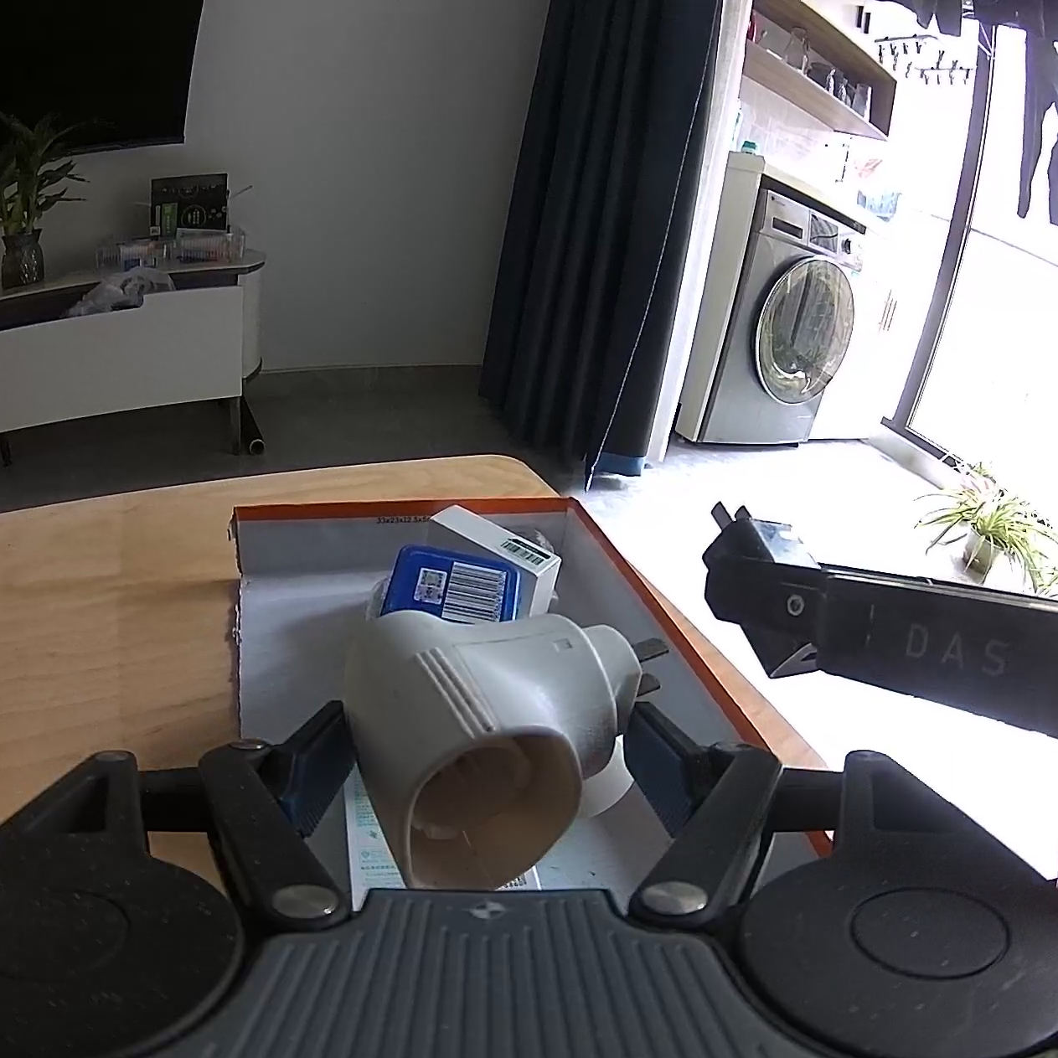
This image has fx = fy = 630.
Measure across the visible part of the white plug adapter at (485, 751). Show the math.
Real span ~ 5.1 cm
Endpoints: (356, 748), (611, 754)
Apparent span = sqrt((611 - 356)**2 + (754 - 748)**2) = 255 px
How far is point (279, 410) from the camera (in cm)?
152.5
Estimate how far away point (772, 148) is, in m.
1.80
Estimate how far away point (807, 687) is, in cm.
99.8
